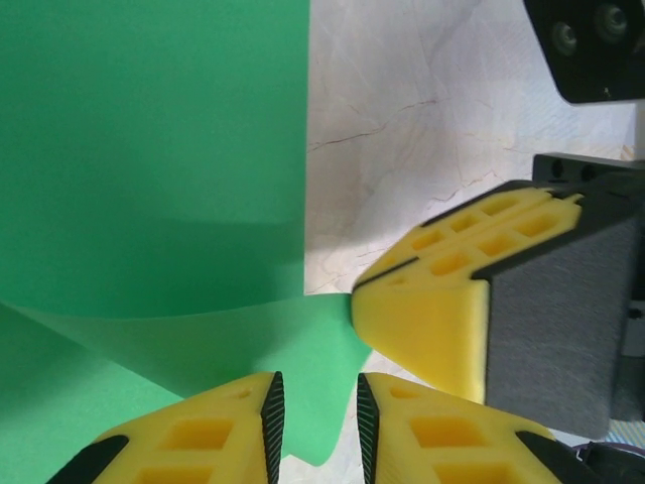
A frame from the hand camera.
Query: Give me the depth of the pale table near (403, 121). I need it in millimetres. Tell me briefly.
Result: Estimated at 159 mm.
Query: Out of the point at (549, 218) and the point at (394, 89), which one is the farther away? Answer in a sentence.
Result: The point at (394, 89) sits farther back.
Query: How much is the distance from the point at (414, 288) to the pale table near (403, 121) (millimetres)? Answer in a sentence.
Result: I'd say 86 mm.
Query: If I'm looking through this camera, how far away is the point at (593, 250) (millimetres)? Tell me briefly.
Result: 85 mm.
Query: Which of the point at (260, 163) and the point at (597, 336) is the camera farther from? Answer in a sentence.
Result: The point at (260, 163) is deeper.
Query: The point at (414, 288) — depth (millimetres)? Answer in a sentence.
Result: It's roughly 99 mm from the lens.
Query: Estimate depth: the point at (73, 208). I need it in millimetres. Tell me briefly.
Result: 84 mm, roughly.
